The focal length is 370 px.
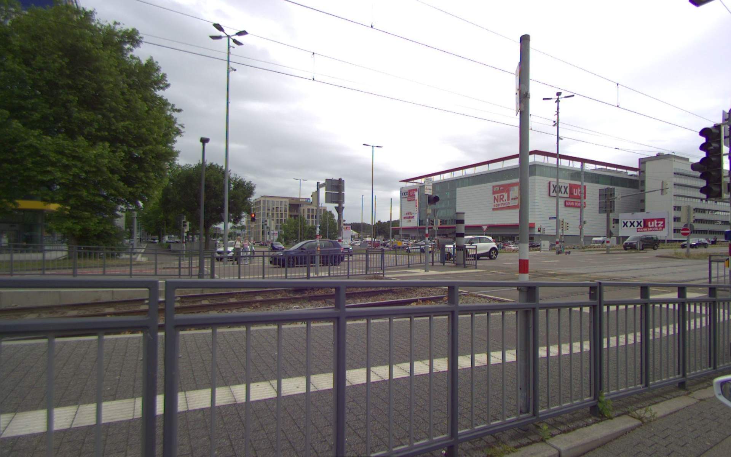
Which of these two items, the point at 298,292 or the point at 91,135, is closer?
the point at 298,292

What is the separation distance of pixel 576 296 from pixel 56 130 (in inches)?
1230

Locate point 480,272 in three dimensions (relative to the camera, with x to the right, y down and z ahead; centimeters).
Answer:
(405, 143, 1350)

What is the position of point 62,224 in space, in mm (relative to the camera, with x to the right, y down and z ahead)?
(-19632, -400, 24060)

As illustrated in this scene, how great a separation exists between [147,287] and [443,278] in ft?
27.1

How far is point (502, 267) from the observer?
51.2ft

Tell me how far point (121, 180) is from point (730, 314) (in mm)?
28625

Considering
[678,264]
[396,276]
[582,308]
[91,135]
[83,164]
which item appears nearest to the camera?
[582,308]

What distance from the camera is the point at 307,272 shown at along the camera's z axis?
13.9 metres

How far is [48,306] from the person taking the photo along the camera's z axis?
25.7 feet

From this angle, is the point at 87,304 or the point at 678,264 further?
the point at 678,264

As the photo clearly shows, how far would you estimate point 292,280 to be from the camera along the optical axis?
1141cm

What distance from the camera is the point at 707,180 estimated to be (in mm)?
7192

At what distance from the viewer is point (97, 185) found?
24.4 meters

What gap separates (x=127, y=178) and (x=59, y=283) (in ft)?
71.5

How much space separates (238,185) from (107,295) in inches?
1544

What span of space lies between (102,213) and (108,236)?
65.4 inches

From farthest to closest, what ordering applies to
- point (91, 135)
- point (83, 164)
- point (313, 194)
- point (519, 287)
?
point (91, 135) > point (83, 164) > point (313, 194) > point (519, 287)

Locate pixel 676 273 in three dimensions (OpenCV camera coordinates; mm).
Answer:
(11153, 1466, 13559)

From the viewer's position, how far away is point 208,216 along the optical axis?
4386 centimetres

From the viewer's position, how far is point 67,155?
975 inches

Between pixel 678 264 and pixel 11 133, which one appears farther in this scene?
pixel 11 133

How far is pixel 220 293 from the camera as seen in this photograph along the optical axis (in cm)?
957
